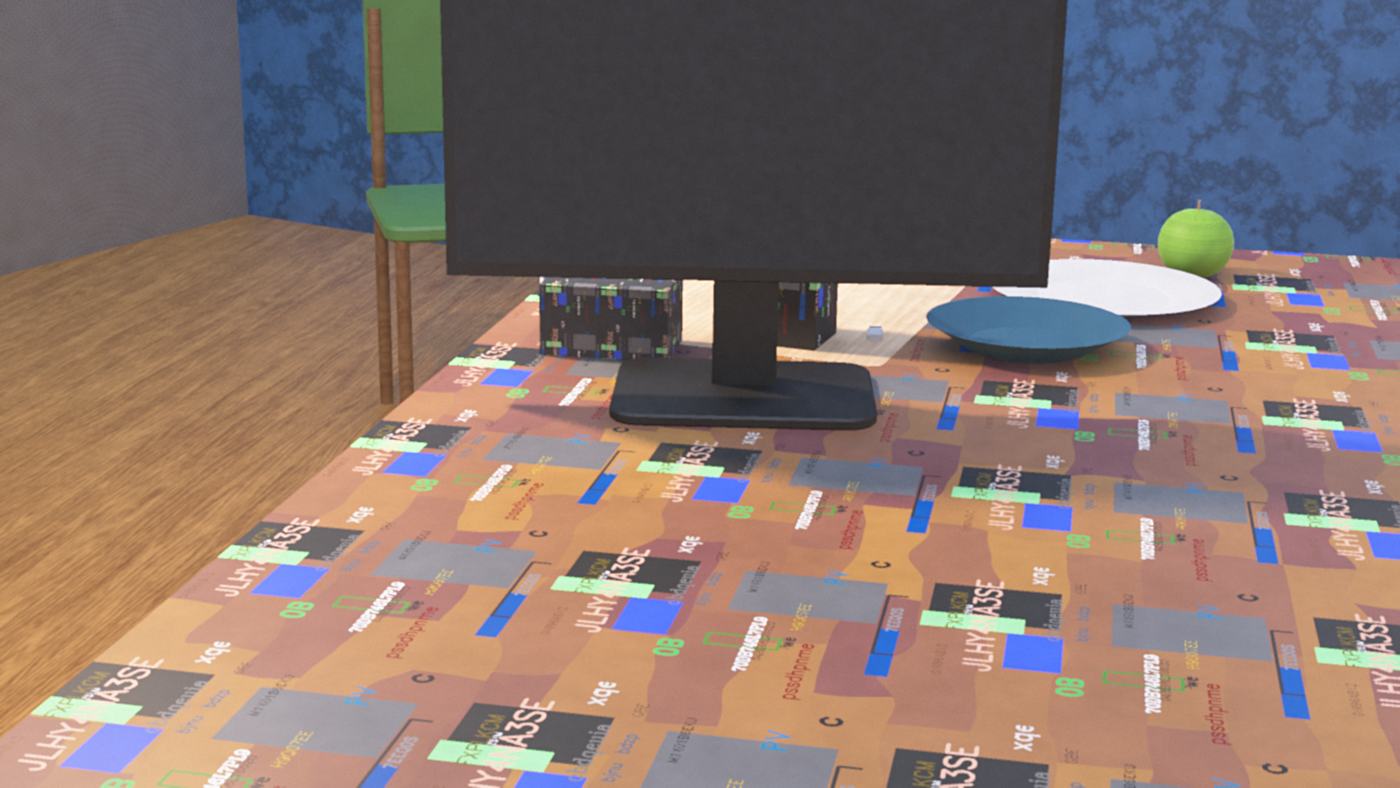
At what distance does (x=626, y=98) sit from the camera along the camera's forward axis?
1.585 m

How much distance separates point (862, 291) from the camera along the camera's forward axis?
6.638 ft

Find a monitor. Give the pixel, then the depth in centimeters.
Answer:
(752, 167), 159.9 centimeters

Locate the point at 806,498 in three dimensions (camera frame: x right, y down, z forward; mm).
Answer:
(78, 76, 1426)

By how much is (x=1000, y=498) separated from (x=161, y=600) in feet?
6.569

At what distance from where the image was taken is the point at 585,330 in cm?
176.3

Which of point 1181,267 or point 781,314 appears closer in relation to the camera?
point 781,314

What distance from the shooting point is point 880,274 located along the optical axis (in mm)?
1622

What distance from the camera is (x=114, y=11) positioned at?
209.64 inches

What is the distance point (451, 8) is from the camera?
61.76 inches

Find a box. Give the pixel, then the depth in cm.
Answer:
(610, 317), 175.6 cm

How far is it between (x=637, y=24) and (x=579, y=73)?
0.062 metres

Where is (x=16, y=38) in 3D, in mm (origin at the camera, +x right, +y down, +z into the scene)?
(-1768, -919, 5053)

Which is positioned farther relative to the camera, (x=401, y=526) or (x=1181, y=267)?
(x=1181, y=267)

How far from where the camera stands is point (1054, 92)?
5.162 feet

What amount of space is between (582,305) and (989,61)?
1.412 feet

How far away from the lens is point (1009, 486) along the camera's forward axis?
145.7cm

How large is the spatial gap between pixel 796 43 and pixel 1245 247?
306.1cm

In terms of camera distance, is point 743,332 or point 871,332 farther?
point 871,332
